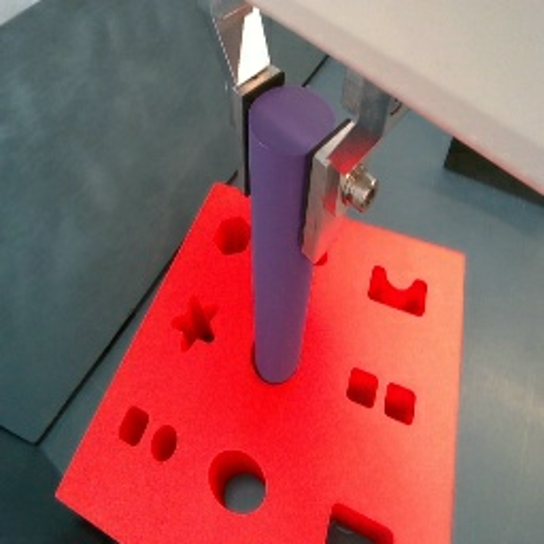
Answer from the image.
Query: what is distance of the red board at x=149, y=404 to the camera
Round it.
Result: 0.23 m
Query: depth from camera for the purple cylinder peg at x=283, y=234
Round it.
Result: 0.14 m
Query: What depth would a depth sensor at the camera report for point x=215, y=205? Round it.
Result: 0.32 m
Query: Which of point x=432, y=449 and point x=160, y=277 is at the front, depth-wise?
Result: point x=432, y=449
